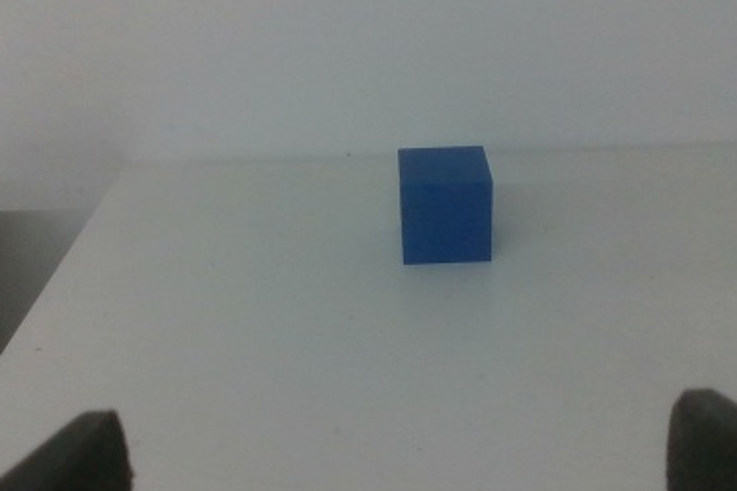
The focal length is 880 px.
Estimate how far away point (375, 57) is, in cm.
61.2
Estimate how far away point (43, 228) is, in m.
0.693
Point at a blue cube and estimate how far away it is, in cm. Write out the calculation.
Location: (445, 172)
Endpoints: (444, 149), (449, 262)
Size in pixels = sqrt((449 - 444)^2 + (262 - 149)^2) = 113 px
Actual size ≈ 6.7 cm
Distance = focal length * actual size / size in pixels = 880 * 6.7 / 113 = 52.2 cm
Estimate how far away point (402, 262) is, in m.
0.512
